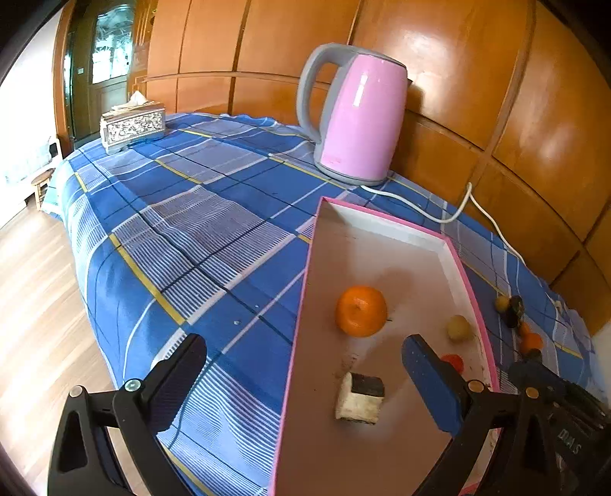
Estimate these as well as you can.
The pink kettle at pixel (362, 115) has a depth from the camera of 307 mm.
Measured in 3D, the distance from pixel (459, 325) to the pink kettle at pixel (362, 115) is 326 mm.
The image puts pixel (178, 225) at a depth of 240 mm.
The z-distance from the camera to pixel (495, 281) is 305 mm.
The real-world distance between the small yellow-green fruit at pixel (458, 327) and the cloth at pixel (152, 229) is approximately 344 mm.
Out of the small yellow-green fruit at pixel (458, 327) and the cloth at pixel (152, 229), closest to the camera is the small yellow-green fruit.
